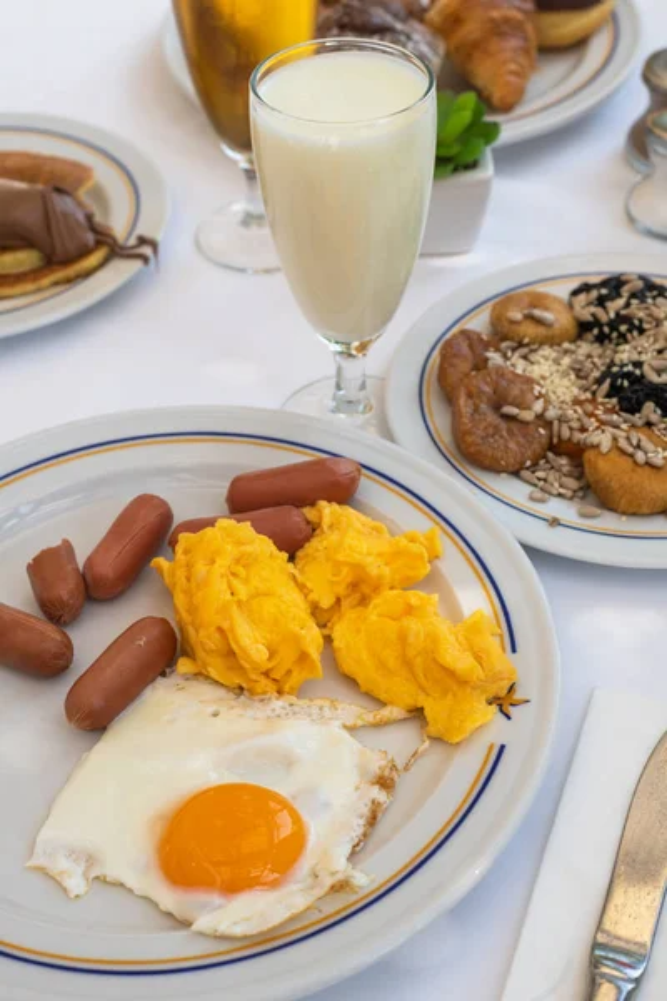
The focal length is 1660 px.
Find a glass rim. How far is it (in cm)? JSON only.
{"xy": [342, 47], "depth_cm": 61.5}
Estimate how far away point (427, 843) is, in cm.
49.6
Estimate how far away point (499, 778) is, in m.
0.509
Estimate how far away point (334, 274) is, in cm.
61.0
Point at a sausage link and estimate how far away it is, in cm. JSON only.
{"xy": [294, 484], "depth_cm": 59.2}
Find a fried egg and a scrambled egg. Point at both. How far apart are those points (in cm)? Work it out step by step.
Fried egg: at (222, 804), depth ≈ 50.3 cm
Scrambled egg: at (424, 661), depth ≈ 53.7 cm
Difference across the image ≈ 7.5 cm
Depth difference = 53.7 − 50.3 = 3.4 cm
Straight-line distance = √(difference across the image² + depth difference²) = √(7.5² + 3.4²) = 8.2 cm
